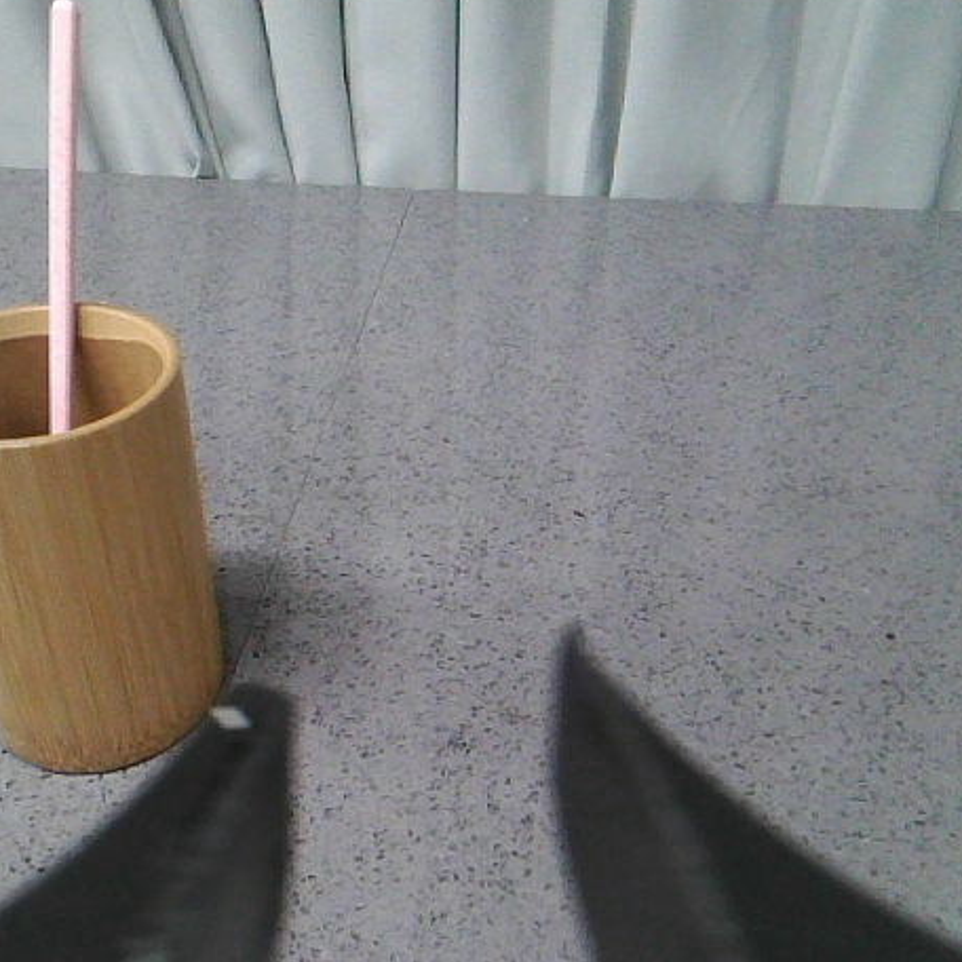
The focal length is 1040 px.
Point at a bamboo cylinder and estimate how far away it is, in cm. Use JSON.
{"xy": [68, 534], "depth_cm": 28.4}
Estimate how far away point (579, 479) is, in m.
0.466
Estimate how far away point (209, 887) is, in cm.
8.2
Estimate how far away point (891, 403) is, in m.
0.514
